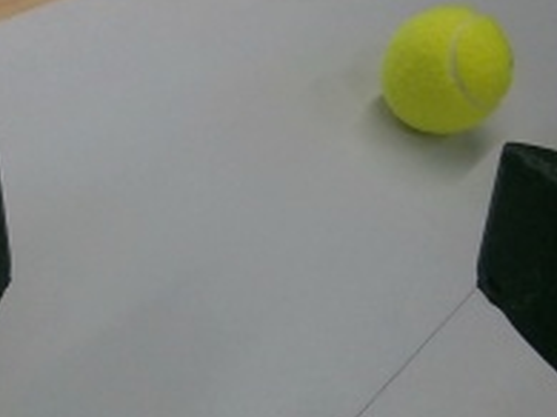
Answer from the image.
Query: Need the farther of the white table at (172, 244) and the spot at pixel (444, 149) from the camera.
Result: the spot at pixel (444, 149)
Query: Depth estimate for the spot at pixel (364, 21), please.
Result: 435 millimeters
Query: How far does the camera sit from the loose ball at (449, 67)?
Result: 320 millimeters
Query: If I'm looking through this camera, how far away is the spot at pixel (344, 324)?
Result: 266 millimeters
Query: I'm checking: the spot at pixel (421, 181) further than 140 millimeters from the camera?
Result: yep
Query: the depth at the spot at pixel (101, 9)?
Result: 389 millimeters
